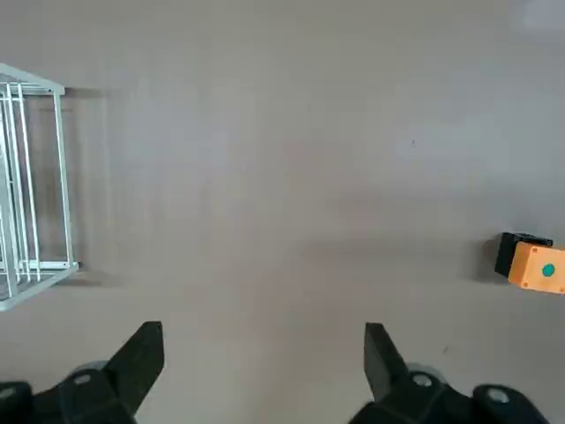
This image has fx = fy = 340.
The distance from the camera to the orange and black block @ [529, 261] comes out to 21.4 in.
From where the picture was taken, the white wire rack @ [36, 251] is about 23.1 in away.
